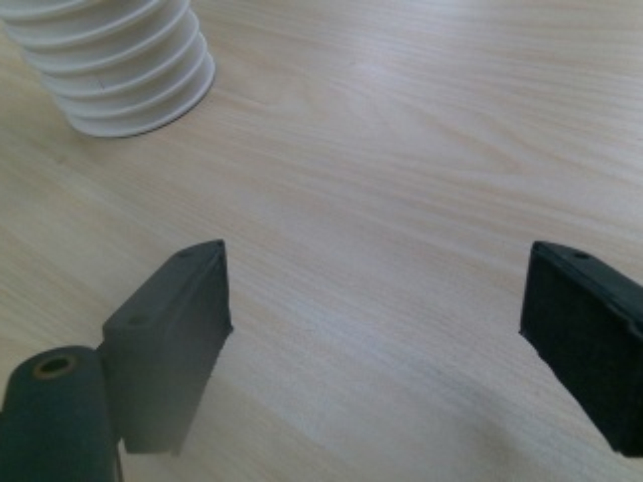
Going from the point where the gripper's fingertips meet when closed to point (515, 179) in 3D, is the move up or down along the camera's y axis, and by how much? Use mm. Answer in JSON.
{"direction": "up", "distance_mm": 31}

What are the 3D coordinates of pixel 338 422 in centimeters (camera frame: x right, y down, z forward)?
(0.5, 5.4, 13.1)

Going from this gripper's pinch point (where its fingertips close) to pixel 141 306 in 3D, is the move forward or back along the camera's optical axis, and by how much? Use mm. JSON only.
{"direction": "back", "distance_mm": 39}

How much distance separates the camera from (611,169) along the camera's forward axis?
6.70 inches

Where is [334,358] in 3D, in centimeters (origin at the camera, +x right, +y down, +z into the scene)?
(0.4, 3.8, 14.2)

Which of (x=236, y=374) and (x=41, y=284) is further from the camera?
(x=41, y=284)

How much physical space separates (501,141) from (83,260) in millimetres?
185

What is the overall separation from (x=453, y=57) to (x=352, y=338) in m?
0.166

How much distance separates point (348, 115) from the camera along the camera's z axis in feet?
0.700

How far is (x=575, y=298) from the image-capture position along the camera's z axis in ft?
0.263

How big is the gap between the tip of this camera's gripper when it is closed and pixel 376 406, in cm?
4.8

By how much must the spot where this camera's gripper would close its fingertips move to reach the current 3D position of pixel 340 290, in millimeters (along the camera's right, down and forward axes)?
(-6, 11, 45)

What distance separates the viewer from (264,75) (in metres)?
0.245

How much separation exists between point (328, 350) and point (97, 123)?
0.170m

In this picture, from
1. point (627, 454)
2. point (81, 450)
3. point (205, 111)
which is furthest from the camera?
point (205, 111)

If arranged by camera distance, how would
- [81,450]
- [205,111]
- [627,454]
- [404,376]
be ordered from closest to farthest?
[81,450] → [627,454] → [404,376] → [205,111]

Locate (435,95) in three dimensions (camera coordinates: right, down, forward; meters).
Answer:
(0.056, -0.072, 0.213)

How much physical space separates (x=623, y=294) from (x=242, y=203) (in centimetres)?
14.7

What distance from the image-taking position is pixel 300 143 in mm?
207

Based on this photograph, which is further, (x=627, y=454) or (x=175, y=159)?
(x=175, y=159)

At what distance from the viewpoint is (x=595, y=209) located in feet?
0.527

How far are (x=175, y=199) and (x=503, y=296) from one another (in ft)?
0.463

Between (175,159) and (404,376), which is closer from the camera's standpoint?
(404,376)

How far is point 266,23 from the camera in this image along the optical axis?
10.99 inches

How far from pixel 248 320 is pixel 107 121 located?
13.8 centimetres

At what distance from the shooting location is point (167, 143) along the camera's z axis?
8.71 inches

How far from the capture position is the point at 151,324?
2.65 inches
